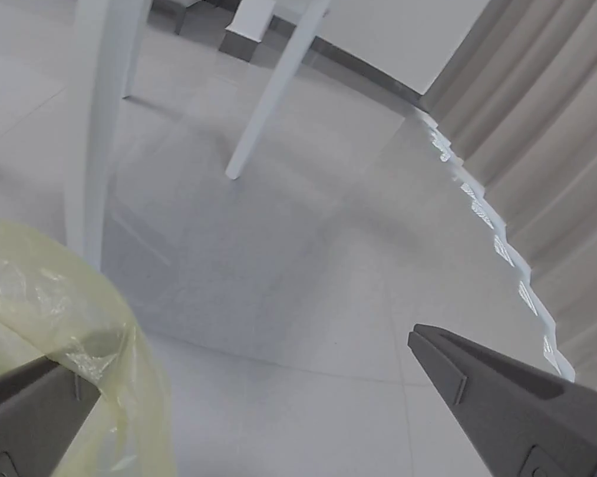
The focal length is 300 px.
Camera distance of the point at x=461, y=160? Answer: 150.0 cm
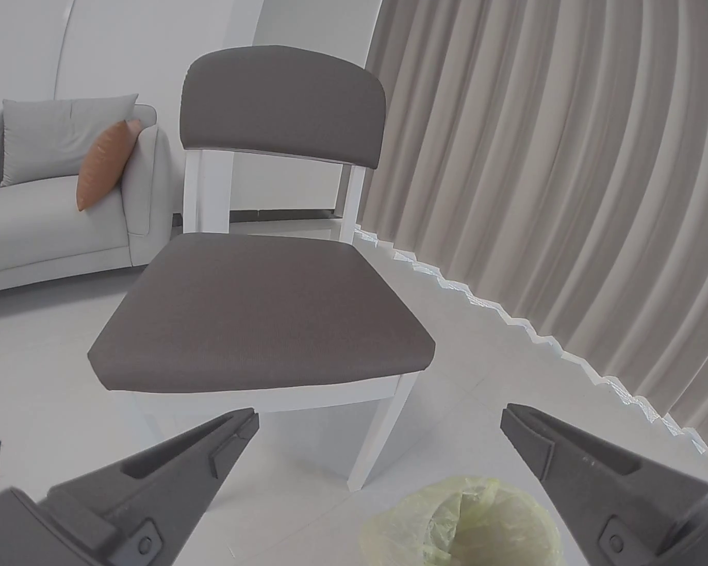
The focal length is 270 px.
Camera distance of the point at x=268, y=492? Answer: 48.0 cm
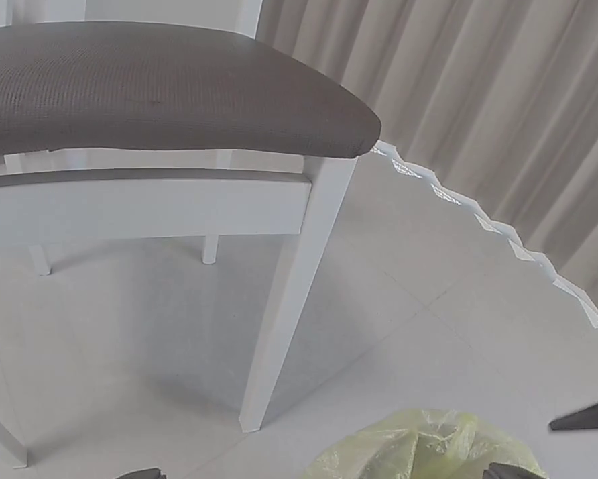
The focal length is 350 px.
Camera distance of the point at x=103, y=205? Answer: 18.8 cm
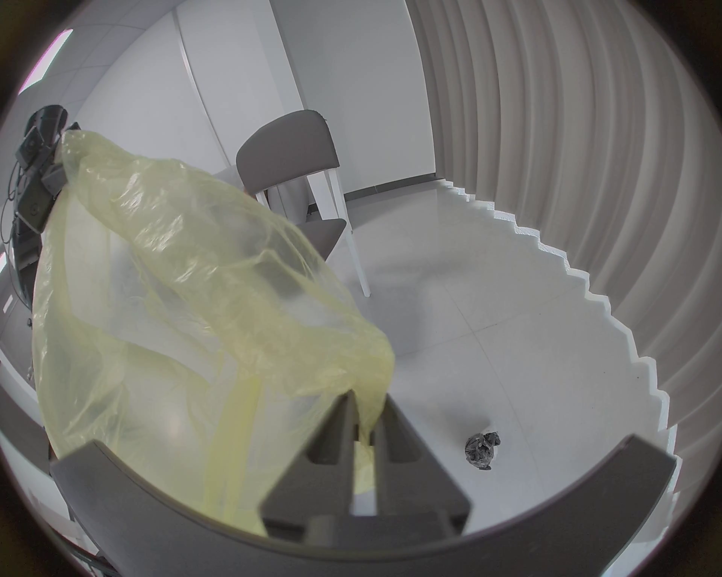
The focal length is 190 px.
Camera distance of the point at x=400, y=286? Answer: 96.8 cm
